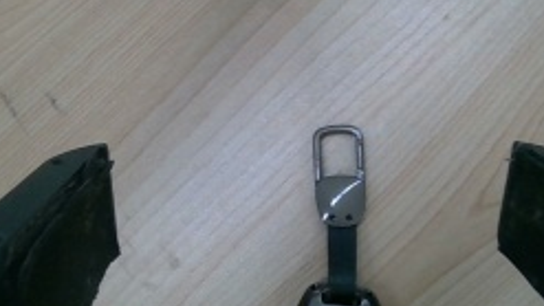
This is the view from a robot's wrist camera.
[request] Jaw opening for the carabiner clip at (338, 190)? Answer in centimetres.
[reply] Approximately 2.1 cm.
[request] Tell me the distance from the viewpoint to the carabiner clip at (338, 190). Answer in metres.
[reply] Maybe 0.199 m.
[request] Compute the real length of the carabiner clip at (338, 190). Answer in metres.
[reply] Around 0.043 m, longest side.
